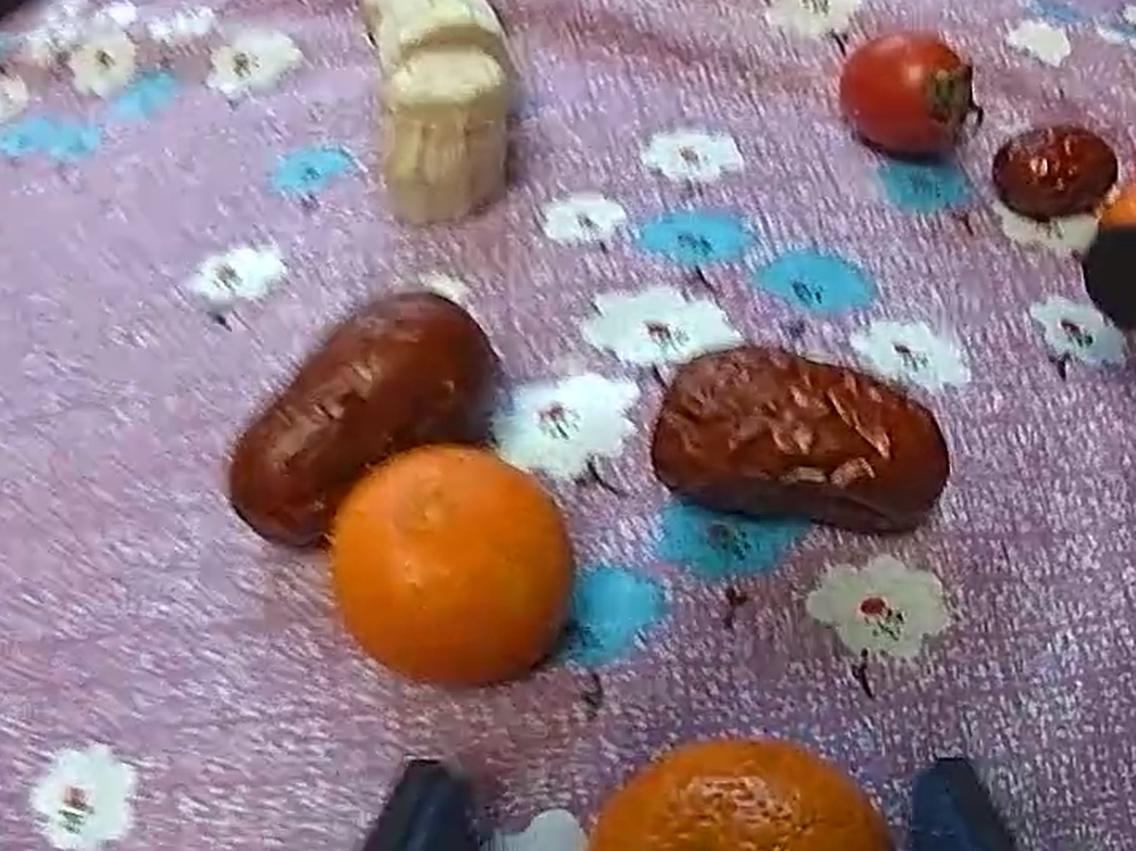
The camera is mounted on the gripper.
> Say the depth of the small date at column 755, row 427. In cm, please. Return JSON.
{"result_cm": 14.0}
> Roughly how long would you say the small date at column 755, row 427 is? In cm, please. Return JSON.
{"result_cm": 4.4}
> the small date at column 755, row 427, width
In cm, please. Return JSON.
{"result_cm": 2.4}
